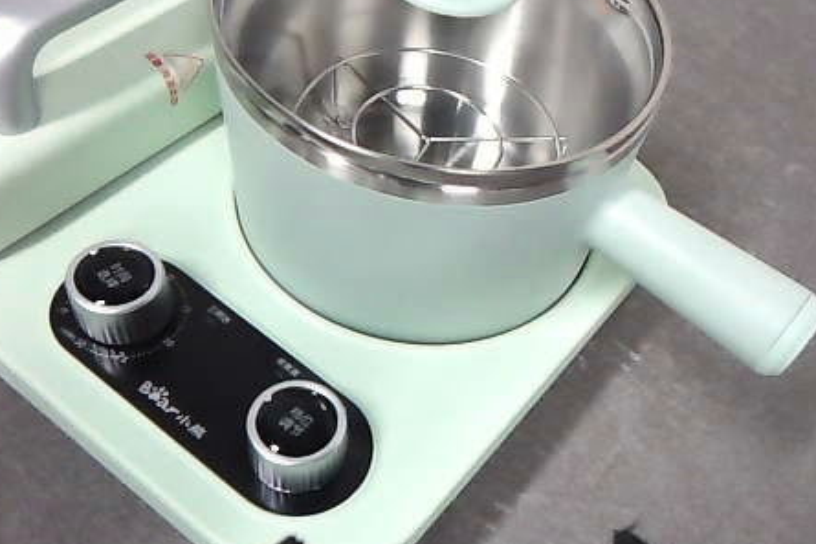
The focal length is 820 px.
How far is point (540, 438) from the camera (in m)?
0.37
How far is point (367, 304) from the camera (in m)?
0.30
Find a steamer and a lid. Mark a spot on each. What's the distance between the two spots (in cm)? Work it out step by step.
Steamer: at (426, 239), depth ≈ 26.5 cm
Lid: at (442, 65), depth ≈ 34.6 cm
Offset across the image ≈ 8.5 cm
Depth offset = 34.6 - 26.5 = 8.1 cm
Distance = sqrt(offset across the image^2 + depth offset^2) = sqrt(8.5^2 + 8.1^2) = 11.7 cm
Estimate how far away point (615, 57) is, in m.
0.30
